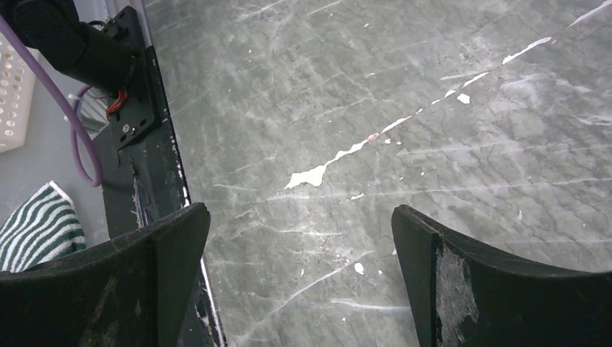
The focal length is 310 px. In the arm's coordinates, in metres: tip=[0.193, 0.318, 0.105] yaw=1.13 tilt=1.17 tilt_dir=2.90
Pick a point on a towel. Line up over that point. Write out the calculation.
Towel: at (41, 231)
Spot straight below the gripper: (358, 226)
Gap right in the image ≈ -0.365 m
Gap up in the image ≈ 0.003 m
Image right, in the arm's axes = (cos(yaw), sin(yaw)) = (cos(1.13), sin(1.13)) = (0.427, 0.904)
Image up, in the arm's axes = (-sin(yaw), cos(yaw)) = (-0.904, 0.427)
Move = gap right · image right + gap up · image up = -0.365 · (0.427, 0.904) + 0.003 · (-0.904, 0.427) = (-0.159, -0.329) m
New position = tip + move = (0.193, 0.318) + (-0.159, -0.329) = (0.034, -0.011) m
Distance to move = √((-0.159)² + (-0.329)²) = 0.365 m
Lined up before the move (within 0.02 m)? 0.365 ≥ 0.02, so no
